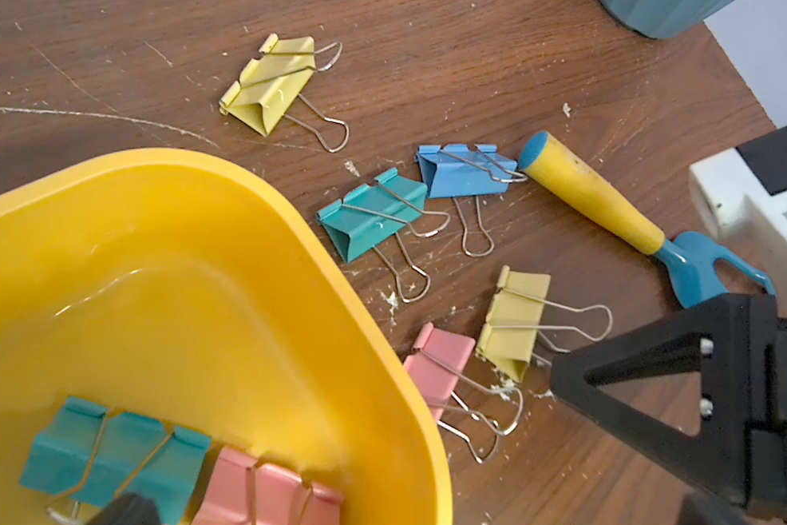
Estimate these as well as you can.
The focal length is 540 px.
<question>Should a hand pushing the yellow clip @ (x=274, y=77) toward the gripper rest on its left side, camera's view?</question>
<answer>yes</answer>
<question>If a horizontal line sweeps down the photo from its top edge, which would it touch first, the teal clip @ (x=381, y=207) or the yellow clip @ (x=274, y=77)?</question>
<answer>the yellow clip</answer>
<question>If a scanner read this picture from top to bottom, which of the yellow clip @ (x=274, y=77) or the teal clip @ (x=381, y=207) would get scanned last?</question>
<answer>the teal clip</answer>
